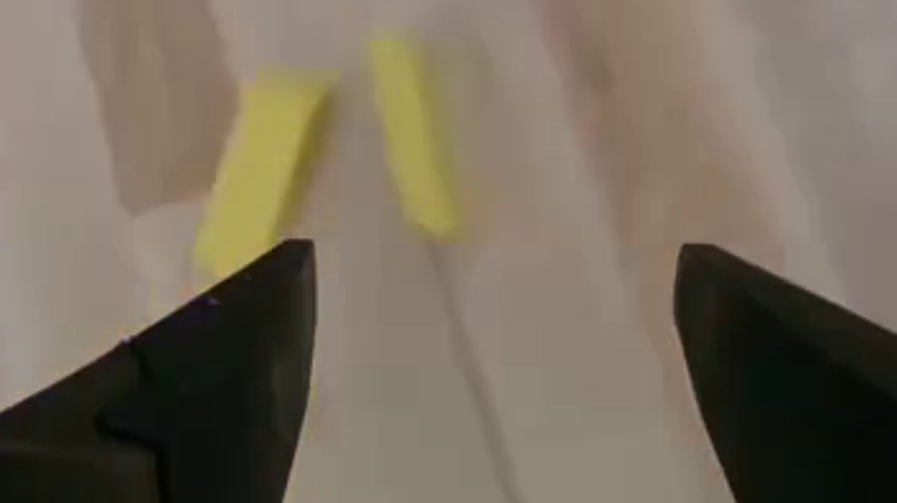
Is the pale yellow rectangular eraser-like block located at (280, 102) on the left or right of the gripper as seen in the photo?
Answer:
Left.
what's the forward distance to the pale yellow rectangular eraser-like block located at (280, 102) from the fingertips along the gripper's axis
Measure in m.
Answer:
0.124 m.
